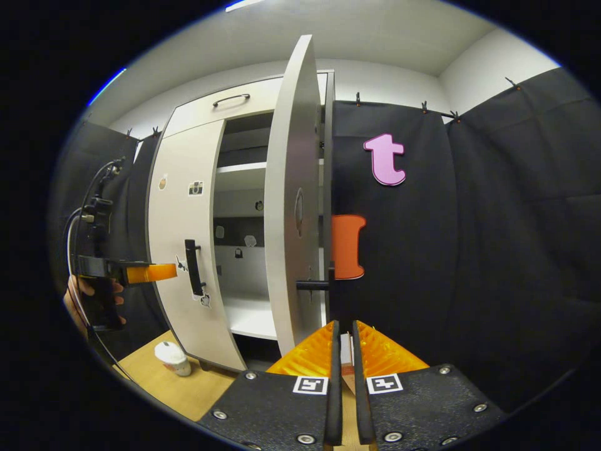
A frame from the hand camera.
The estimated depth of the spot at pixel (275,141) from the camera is 6in.
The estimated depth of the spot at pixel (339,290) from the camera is 32in.
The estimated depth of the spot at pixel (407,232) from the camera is 30in.
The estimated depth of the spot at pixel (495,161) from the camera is 19in.
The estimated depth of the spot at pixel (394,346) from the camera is 3in.
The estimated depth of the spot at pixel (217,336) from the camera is 16in.
